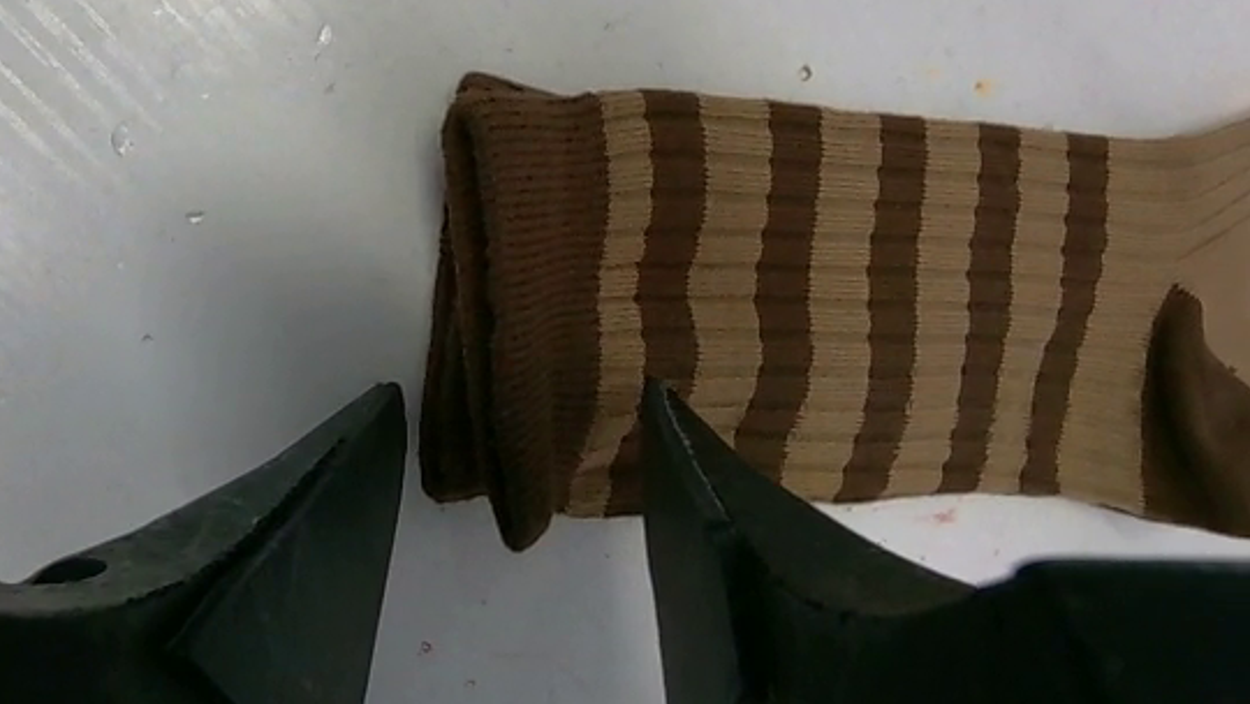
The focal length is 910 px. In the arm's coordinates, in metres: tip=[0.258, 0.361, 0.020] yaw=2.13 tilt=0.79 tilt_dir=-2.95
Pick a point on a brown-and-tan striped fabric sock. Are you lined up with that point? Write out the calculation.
Brown-and-tan striped fabric sock: pixel (899, 302)
Spot straight below the gripper: (518, 409)
Gap right in the image ≈ 0.081 m
Gap up in the image ≈ 0.013 m
Image right, in the arm's axes = (cos(yaw), sin(yaw)) = (cos(2.13), sin(2.13)) = (-0.531, 0.848)
Image up, in the arm's axes = (-sin(yaw), cos(yaw)) = (-0.848, -0.531)
Move = gap right × image right + gap up × image up = 0.081 × (-0.531, 0.848) + 0.013 × (-0.848, -0.531) = (-0.054, 0.062) m
New position = tip + move = (0.258, 0.361) + (-0.054, 0.062) = (0.204, 0.423) m
Distance to move = √((-0.054)² + 0.062²) = 0.082 m
Lined up (within 0.02 m)? 0.082 ≥ 0.02, so no
